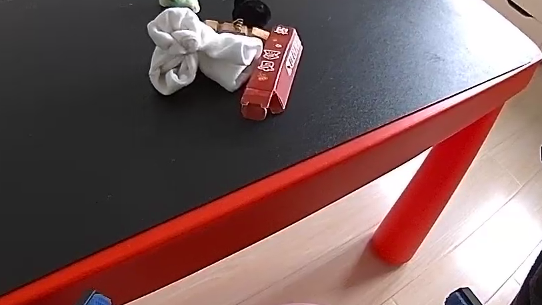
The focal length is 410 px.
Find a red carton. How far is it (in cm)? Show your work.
Location: (273, 66)
Edge pixels: (255, 67), (293, 83)
Apparent size = sqrt((293 - 255)**2 + (83 - 67)**2) = 41 px
Real size ~ 2.7 cm
Depth = focal length * real size / apparent size = 410 * 2.7 / 41 = 27.0 cm
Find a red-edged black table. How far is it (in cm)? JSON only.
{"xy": [207, 213], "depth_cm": 19.6}
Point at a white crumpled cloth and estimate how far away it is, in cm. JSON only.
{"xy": [190, 53], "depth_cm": 23.1}
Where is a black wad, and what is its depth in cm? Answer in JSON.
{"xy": [250, 7], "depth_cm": 28.2}
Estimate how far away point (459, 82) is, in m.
0.301
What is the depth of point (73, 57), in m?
0.253
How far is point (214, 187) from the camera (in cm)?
20.6
